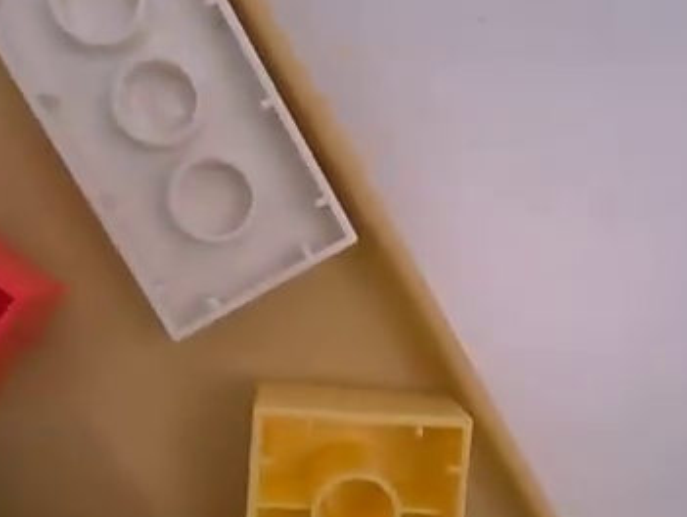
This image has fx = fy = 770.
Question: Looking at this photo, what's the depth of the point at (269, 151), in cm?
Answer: 12.0 centimetres

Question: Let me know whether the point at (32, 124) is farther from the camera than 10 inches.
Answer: no

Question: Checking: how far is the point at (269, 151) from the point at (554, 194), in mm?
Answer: 52 millimetres

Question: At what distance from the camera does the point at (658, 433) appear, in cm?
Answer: 13.8 centimetres

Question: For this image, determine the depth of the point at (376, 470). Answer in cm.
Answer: 11.0 centimetres

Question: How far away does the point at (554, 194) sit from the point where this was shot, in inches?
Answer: 5.4 inches

